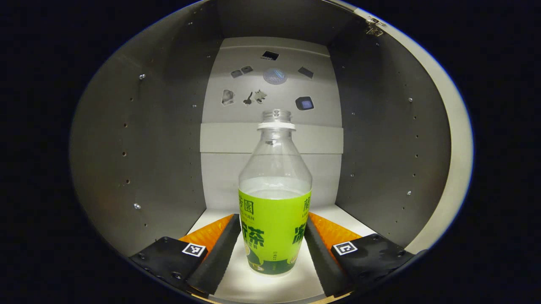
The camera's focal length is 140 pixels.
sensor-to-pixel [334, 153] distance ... 29.9 centimetres
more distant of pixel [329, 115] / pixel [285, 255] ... pixel [329, 115]
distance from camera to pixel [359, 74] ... 19.8 centimetres
